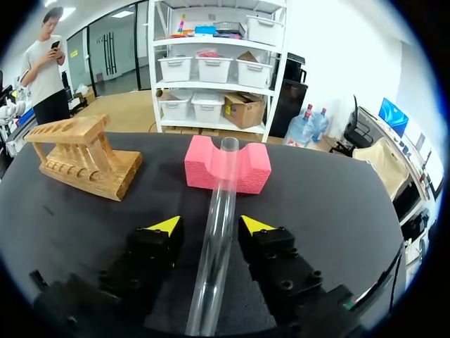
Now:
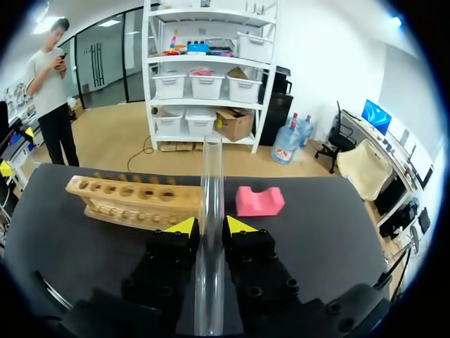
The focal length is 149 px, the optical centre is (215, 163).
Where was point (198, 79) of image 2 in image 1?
[205, 61]
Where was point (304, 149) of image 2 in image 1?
[318, 144]
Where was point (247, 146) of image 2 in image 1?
[256, 135]
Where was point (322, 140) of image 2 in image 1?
[337, 137]
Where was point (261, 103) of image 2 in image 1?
[272, 89]
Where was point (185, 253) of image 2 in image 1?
on the gripper
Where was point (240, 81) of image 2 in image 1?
[249, 63]
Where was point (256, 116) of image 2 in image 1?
[267, 104]
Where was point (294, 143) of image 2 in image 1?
[308, 134]
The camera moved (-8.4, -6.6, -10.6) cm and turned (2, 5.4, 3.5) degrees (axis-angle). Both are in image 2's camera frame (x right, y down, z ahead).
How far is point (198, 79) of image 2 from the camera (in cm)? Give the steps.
Match in image 1: (205, 61)
Lens distortion: too large to triangulate
Estimated depth ≈ 111.0 cm
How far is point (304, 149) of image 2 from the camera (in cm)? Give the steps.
Match in image 1: (318, 144)
Lens distortion: too large to triangulate
Estimated depth ≈ 188.8 cm
